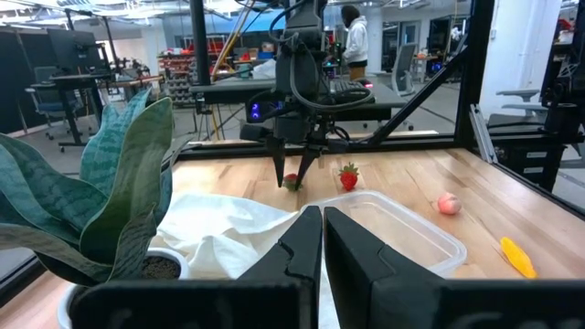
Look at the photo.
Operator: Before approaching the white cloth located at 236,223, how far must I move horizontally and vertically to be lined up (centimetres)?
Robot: left 9.1 centimeters, then down 15.3 centimeters
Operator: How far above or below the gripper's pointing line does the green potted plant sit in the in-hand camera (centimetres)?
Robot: down 5.3 centimeters
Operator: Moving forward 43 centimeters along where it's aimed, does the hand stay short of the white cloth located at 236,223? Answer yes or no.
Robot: no
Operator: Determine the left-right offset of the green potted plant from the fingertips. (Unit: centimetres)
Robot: left 16.2 centimeters
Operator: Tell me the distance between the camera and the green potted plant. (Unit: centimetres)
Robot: 21.2 centimeters
